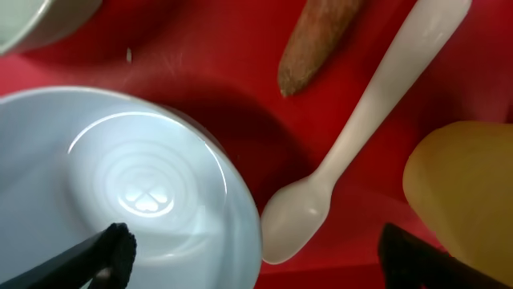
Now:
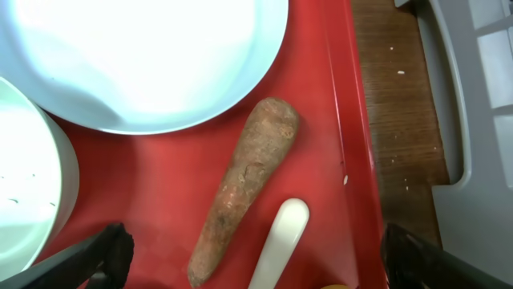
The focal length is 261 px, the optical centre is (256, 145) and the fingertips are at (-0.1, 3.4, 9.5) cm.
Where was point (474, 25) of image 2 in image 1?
out of view
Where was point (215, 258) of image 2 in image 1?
[322, 51]
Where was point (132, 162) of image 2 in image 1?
out of view
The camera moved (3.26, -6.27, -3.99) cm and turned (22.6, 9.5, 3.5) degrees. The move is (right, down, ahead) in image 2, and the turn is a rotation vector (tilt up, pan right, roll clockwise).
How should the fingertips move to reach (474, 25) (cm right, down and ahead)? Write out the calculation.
In image 1: out of view, so can't triangulate
Depth by eye ≈ 16.7 cm
Right of the camera ≈ 14.1 cm
Down from the camera ≈ -7.8 cm
From the fingertips = (right, down, depth) − fingertips = (14.1, -7.8, 16.7) − (-0.1, 3.4, 9.5) = (14.2, -11.2, 7.2) cm
Would the fingertips close on that exact spot? no
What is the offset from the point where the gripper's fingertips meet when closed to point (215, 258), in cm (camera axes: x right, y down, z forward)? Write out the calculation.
In image 1: (322, 51)
Lens distortion: small
Corrected for the turn = (322, 51) rotated by (-22.6, -9.5, -3.5) degrees = (272, 157)
Disparity in y = 157 − 258 = -101 px
Pixels from centre = 157 − 145 = 12 px
Depth = (focal length × move down − pixels from centre × move ahead) / disparity = (261 × (-6.27) − 12 × (-3.99)) / (-101) = (-1636.47 − (-47.88)) / (-101) = -1588.59 / (-101) = 15.7 cm
Right of the camera = (x − centre x) × depth / focal length = (215 − 256) × 15.7 / 261 = -2.5 cm
Down from the camera = (y − centre y) × depth / focal length = (258 − 145) × 15.7 / 261 = 6.8 cm
From the fingertips = (right, down, depth) − fingertips = (-2.5, 6.8, 15.7) − (-0.1, 3.4, 9.5) = (-2.4, 3.4, 6.2) cm
Would the fingertips close on that exact spot? no
